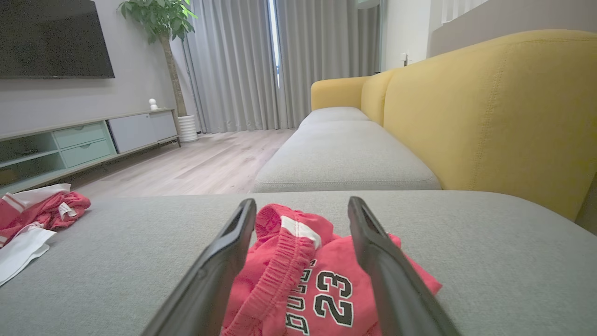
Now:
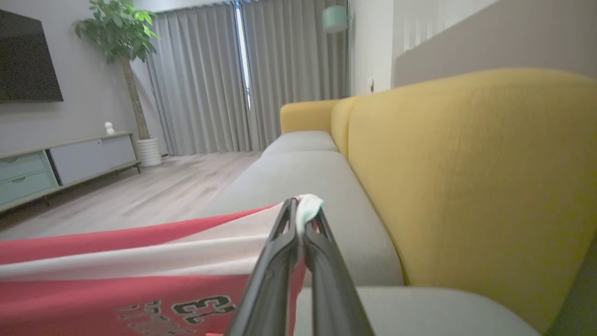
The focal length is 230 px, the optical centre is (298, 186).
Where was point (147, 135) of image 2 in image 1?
[185, 112]
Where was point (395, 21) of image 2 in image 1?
out of view
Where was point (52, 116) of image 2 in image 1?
[105, 91]
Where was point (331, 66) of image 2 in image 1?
[361, 43]
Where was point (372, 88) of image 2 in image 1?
[405, 63]
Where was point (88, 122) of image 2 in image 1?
[135, 98]
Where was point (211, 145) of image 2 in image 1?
[241, 124]
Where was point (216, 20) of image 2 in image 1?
[248, 0]
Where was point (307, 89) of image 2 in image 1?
[336, 68]
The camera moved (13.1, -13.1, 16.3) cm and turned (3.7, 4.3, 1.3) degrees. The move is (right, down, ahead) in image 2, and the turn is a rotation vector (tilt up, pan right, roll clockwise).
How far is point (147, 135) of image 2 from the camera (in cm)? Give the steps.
Same point in image 1: (185, 112)
Lens distortion: small
Without the rotation = (185, 112) rotated by (-3.7, -4.3, -1.3) degrees = (164, 128)
Parallax in x = 164 - 147 = 17 px
Pixels from centre = 164 - 298 = -134 px
Depth = (focal length × move right - pixels from centre × move ahead) / parallax = (230 × 13.1 - (-134) × 16.3) / 17 = (3013 - (-2184.2)) / 17 = 5197.2 / 17 = 305.7 cm
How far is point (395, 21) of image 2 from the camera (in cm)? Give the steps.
Same point in image 1: out of view, so can't triangulate
Estimated depth ≈ 138.5 cm
